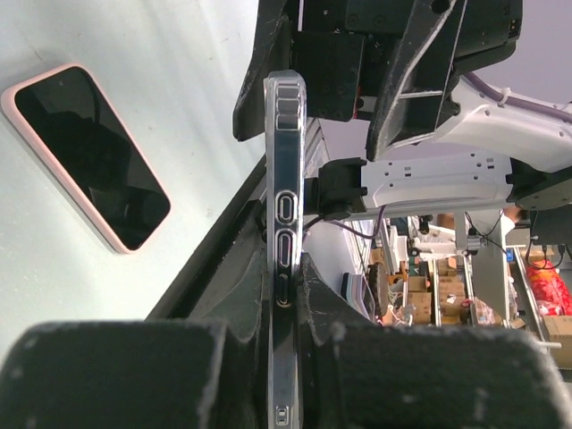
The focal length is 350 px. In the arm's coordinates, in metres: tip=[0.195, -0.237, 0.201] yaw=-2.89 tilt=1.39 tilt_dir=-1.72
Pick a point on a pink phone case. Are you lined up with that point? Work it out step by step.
Pink phone case: pixel (19, 121)
Spot straight below the gripper: (22, 277)
Gap right in the image ≈ -0.025 m
Gap up in the image ≈ 0.101 m
Image right, in the arm's axes = (cos(yaw), sin(yaw)) = (cos(-2.89), sin(-2.89)) = (-0.969, -0.249)
Image up, in the arm's axes = (-sin(yaw), cos(yaw)) = (0.249, -0.969)
Move = gap right × image right + gap up × image up = -0.025 × (-0.969, -0.249) + 0.101 × (0.249, -0.969) = (0.049, -0.092) m
Target = tip + move = (0.195, -0.237) + (0.049, -0.092) = (0.244, -0.329) m
Distance to move = √(0.049² + (-0.092)²) = 0.104 m
Lined up (within 0.02 m)? 0.104 ≥ 0.02, so no
